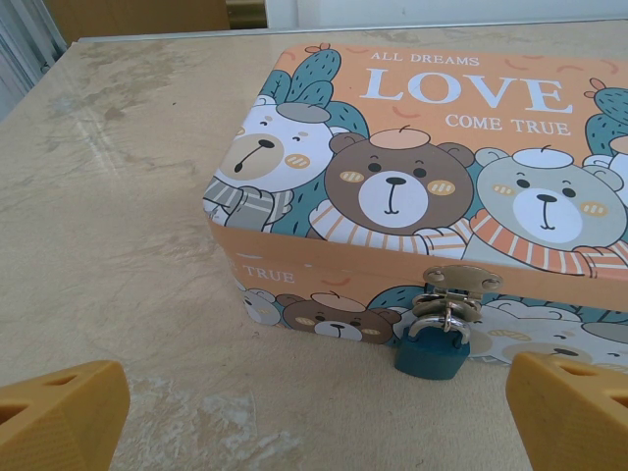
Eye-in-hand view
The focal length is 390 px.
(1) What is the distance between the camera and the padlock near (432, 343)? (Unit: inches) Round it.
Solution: 6
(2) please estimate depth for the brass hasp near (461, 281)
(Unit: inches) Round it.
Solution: 5
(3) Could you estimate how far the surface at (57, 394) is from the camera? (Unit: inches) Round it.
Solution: 3
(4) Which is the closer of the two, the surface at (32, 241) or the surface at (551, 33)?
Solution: surface at (32, 241)
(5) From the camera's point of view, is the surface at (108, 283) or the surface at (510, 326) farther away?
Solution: surface at (108, 283)
